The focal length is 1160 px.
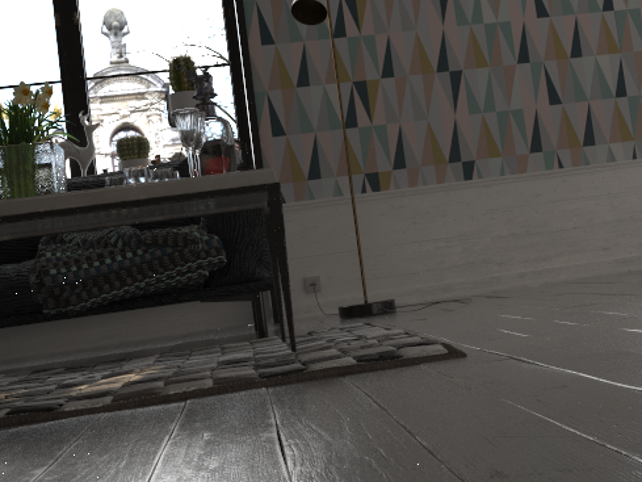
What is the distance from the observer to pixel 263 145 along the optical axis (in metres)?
6.07

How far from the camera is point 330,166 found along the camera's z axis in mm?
6092

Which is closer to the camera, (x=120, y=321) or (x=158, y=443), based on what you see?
(x=158, y=443)

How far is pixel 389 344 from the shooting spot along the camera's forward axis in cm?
274

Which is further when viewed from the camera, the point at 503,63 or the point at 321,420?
the point at 503,63

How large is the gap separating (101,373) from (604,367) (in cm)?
192

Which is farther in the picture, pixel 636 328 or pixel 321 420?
pixel 636 328

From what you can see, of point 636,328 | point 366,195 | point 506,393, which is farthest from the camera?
point 366,195

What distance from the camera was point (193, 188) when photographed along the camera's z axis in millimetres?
3098

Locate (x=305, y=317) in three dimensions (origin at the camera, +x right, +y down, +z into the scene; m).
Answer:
(-0.08, 0.38, 6.03)

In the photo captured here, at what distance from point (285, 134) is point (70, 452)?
4357 mm

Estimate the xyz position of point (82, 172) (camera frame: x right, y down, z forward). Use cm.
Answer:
(-121, -36, 609)

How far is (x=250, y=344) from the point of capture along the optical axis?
392cm

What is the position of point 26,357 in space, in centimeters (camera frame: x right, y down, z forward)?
(-145, 57, 603)

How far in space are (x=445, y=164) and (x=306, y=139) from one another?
2.45 feet

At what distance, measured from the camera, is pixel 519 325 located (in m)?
3.17

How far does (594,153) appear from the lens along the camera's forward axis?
6195mm

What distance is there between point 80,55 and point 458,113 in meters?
2.02

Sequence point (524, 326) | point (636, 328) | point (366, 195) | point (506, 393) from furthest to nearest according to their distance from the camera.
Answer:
point (366, 195) → point (524, 326) → point (636, 328) → point (506, 393)

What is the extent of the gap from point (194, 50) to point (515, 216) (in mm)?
31862

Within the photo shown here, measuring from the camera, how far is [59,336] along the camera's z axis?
6.24 m

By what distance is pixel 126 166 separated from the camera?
6076 mm

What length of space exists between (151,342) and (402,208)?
1433 millimetres
